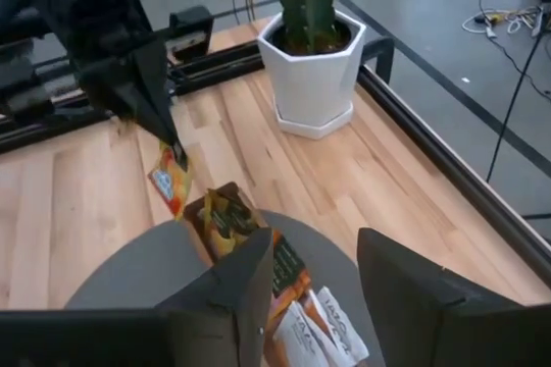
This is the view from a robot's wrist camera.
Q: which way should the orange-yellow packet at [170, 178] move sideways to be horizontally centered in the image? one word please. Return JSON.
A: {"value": "right"}
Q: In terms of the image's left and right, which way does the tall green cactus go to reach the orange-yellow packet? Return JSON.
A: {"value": "left"}
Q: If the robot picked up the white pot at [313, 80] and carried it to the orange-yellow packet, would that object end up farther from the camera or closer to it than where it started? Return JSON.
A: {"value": "closer"}
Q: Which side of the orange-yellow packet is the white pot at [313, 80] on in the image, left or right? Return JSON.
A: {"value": "right"}
